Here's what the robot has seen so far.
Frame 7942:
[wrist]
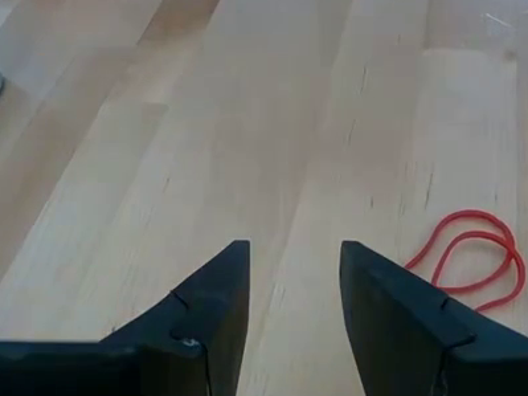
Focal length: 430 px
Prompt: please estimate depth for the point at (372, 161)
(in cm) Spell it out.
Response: Twenty-one centimetres.

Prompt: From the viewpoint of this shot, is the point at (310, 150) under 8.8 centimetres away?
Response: No.

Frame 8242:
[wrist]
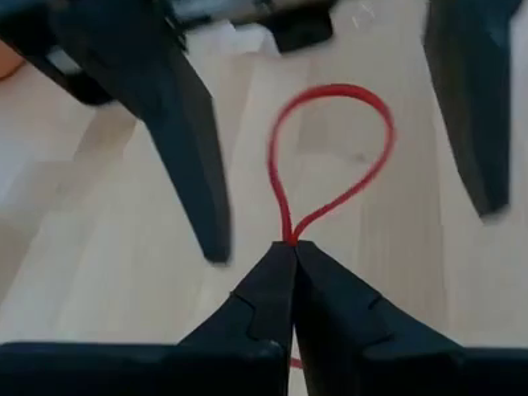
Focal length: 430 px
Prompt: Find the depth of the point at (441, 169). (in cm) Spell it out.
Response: Twenty-seven centimetres.

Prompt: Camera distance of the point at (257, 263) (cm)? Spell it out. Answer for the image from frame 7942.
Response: Nineteen centimetres.

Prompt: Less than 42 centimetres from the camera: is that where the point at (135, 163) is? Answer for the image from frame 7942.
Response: Yes.

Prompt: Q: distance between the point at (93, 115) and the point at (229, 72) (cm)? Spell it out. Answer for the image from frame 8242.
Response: Thirteen centimetres.

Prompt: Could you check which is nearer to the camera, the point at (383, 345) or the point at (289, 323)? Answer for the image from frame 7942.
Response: The point at (383, 345).

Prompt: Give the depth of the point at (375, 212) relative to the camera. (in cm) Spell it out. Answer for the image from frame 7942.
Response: Nineteen centimetres.

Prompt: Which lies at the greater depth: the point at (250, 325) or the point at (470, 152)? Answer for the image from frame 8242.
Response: The point at (470, 152).

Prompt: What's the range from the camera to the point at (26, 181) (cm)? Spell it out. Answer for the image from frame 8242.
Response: Thirty-four centimetres.

